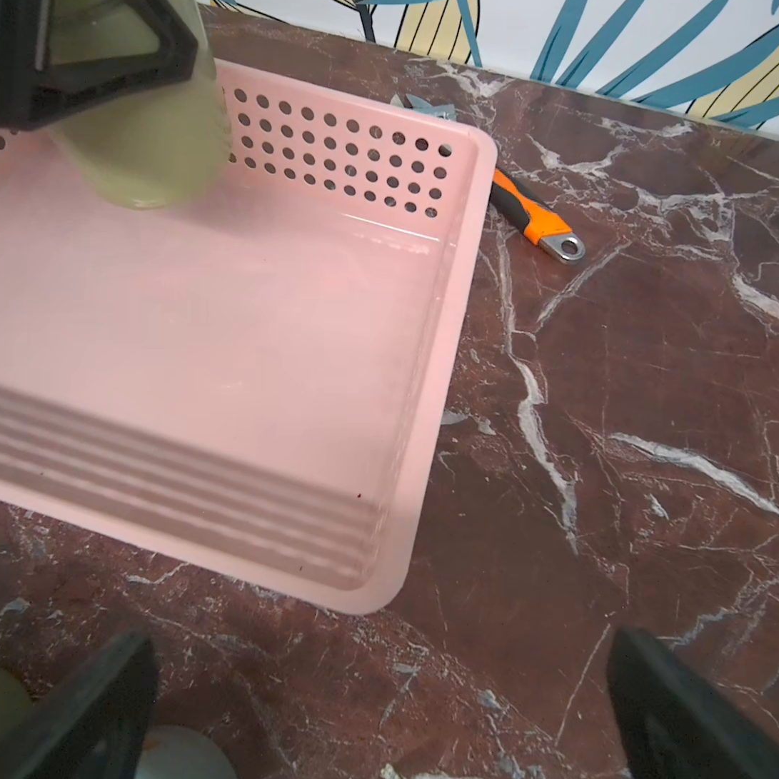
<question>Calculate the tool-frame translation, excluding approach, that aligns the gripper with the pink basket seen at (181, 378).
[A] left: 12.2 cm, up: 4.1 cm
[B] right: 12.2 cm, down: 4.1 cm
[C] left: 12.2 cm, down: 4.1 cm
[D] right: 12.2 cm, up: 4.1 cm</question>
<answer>C</answer>
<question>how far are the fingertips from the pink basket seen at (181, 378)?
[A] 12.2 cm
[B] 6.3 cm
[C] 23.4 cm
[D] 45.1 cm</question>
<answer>C</answer>
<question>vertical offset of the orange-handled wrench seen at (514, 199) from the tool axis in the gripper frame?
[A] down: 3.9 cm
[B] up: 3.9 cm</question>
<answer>B</answer>
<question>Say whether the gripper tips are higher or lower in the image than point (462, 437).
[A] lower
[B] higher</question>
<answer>A</answer>
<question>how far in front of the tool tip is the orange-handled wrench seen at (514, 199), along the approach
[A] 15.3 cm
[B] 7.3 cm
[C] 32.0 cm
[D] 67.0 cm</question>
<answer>C</answer>
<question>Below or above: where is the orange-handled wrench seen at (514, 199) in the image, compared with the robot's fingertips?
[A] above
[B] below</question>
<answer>A</answer>
